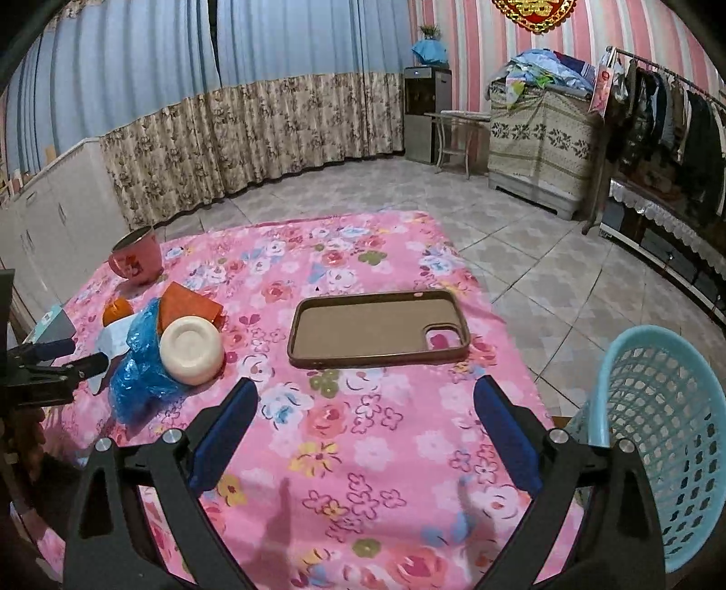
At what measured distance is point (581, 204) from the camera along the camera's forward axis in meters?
1.47

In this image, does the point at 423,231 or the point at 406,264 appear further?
the point at 423,231

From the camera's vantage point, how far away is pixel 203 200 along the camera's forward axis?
191.5cm

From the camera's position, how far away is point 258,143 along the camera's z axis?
1.95 metres

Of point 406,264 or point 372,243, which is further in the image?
point 372,243

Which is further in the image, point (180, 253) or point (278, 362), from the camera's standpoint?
point (180, 253)

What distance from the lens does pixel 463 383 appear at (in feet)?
0.63

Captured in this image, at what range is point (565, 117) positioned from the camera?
1.11m

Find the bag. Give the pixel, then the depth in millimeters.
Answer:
(140, 358), 175 millimeters

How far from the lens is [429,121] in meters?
2.18

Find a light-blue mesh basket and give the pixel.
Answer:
[667, 435]

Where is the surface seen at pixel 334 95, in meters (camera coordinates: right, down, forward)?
(-0.269, -1.833, 2.043)

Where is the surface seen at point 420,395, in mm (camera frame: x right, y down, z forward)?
(40, 68, 186)

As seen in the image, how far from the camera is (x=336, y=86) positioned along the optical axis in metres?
1.99

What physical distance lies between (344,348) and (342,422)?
0.212 feet

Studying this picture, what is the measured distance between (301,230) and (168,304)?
217 mm

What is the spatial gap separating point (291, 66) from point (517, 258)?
7.398ft

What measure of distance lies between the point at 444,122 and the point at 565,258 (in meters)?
1.71

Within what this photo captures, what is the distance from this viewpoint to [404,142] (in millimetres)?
2588

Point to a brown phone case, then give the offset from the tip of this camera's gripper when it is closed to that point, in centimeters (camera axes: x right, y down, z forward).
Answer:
(379, 328), offset (1.2, -1.0, 10.7)
